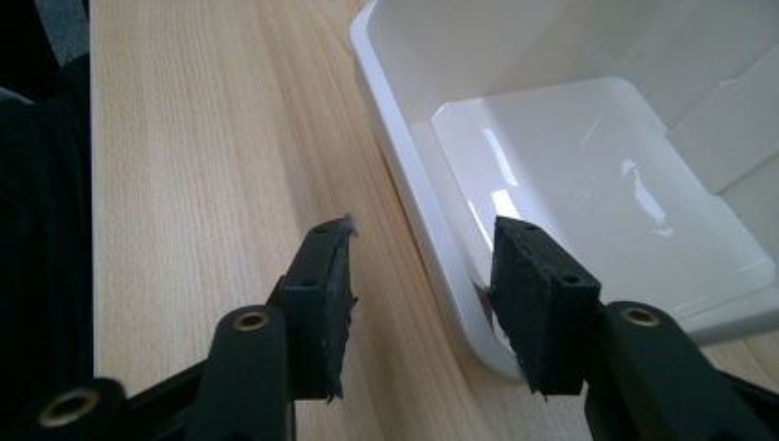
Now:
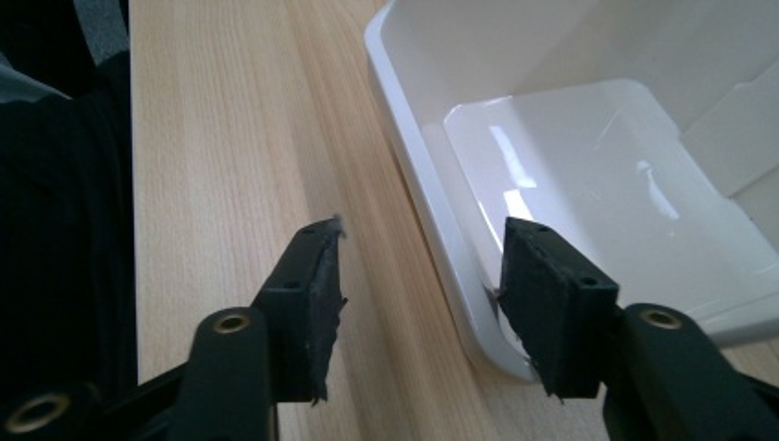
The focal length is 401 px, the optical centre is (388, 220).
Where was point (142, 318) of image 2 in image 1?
[99, 337]
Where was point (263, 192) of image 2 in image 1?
[232, 199]
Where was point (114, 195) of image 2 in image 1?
[76, 205]
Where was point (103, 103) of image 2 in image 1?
[65, 108]
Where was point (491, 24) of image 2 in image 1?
[465, 24]
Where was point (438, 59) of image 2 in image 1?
[411, 60]
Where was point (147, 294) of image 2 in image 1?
[106, 311]
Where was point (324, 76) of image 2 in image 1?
[296, 78]
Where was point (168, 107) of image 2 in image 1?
[130, 112]
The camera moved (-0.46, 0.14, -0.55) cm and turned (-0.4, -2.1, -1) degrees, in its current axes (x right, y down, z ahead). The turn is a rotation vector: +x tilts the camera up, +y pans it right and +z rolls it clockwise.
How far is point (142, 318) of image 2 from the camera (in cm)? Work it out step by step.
Same point in image 1: (99, 337)
Lens distortion: small
Corrected for the turn = (99, 337) rotated by (0.4, 2.1, 1) degrees = (119, 326)
Parallax in x = 119 − 142 = -23 px
Pixels from centre = 119 − 388 = -269 px
Depth = (focal length × move right − pixels from centre × move ahead) ÷ parallax = (401 × (-0.46) − (-269) × (-0.55)) ÷ (-23) = (-184.46 − 147.95) ÷ (-23) = -332.41 ÷ (-23) = 14.5 cm
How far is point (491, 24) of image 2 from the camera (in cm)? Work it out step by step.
Same point in image 1: (465, 24)
Lens distortion: small
Corrected for the turn = (465, 24) rotated by (0.4, 2.1, 1) degrees = (484, 20)
Parallax in x = 484 − 491 = -7 px, too small to triangulate
Depth ≈ 17.4 cm
